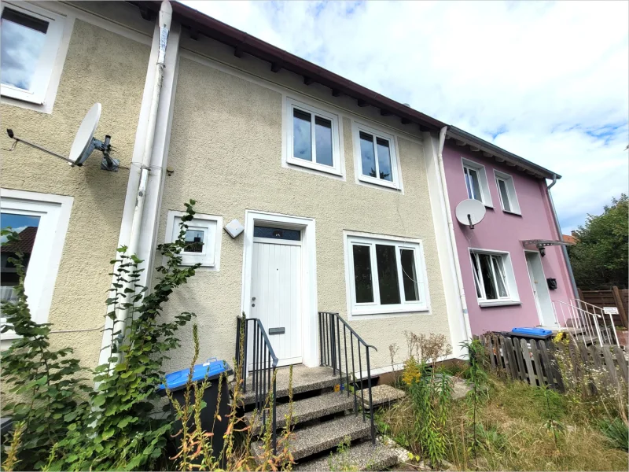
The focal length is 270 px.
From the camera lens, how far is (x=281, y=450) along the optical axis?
2783 millimetres

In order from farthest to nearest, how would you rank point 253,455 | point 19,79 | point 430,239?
point 430,239, point 19,79, point 253,455

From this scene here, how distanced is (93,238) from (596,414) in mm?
7296

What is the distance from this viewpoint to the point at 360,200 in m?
5.82

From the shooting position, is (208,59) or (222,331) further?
(208,59)

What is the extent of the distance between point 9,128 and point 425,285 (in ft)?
24.0

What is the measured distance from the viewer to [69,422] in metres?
2.72

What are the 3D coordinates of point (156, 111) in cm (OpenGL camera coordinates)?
(-233, 184, -392)

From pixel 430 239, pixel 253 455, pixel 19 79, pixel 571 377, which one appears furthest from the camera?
pixel 430 239

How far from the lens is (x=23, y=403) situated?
8.62ft

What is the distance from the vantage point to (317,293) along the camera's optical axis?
187 inches

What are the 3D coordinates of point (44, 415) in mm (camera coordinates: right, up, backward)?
(-2657, -1767, -2607)

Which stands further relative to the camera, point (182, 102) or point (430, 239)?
point (430, 239)

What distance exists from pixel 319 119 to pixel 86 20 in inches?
162

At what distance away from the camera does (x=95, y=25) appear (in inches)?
158

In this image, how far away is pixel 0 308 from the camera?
2.57m

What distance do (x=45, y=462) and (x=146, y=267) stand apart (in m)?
1.99

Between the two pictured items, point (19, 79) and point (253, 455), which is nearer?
point (253, 455)

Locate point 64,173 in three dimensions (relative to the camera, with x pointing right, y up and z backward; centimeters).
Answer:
(-320, 80, -338)

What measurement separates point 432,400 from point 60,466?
3927mm

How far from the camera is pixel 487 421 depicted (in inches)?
146

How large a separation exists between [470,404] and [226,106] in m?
6.23

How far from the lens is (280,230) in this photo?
497 cm
